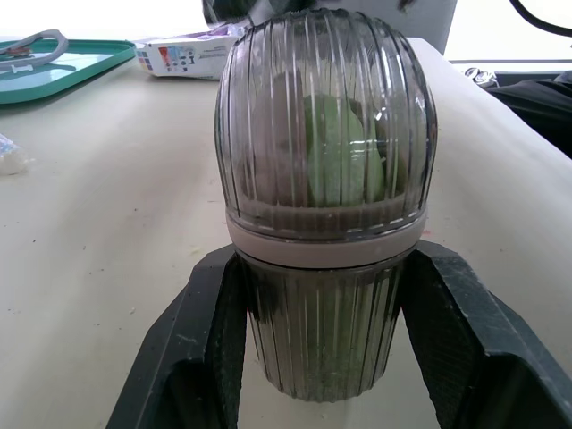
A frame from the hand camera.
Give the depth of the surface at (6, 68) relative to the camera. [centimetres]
42.1
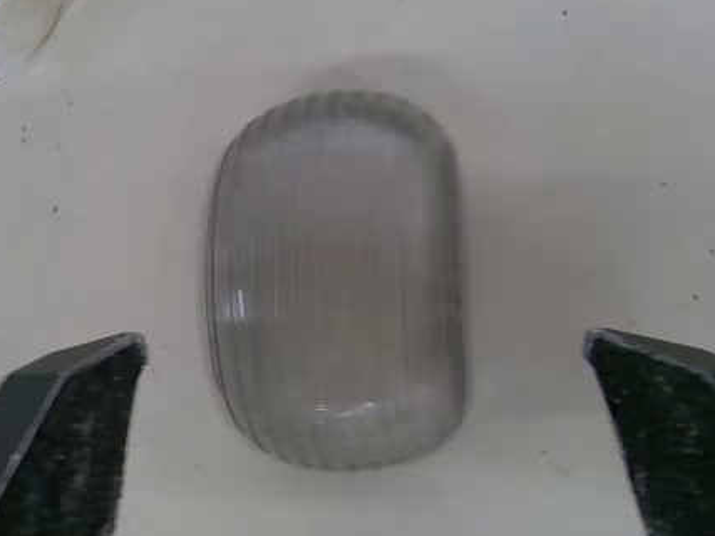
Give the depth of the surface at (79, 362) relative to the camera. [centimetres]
7.5
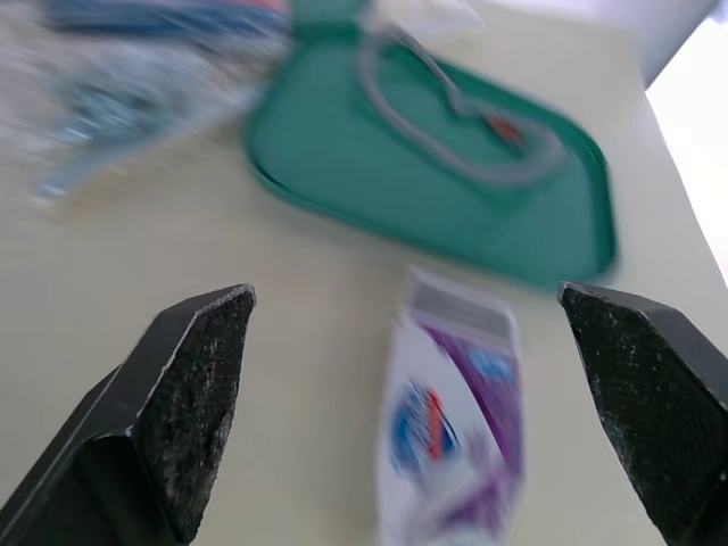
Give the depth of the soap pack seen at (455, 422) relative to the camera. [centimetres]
17.6
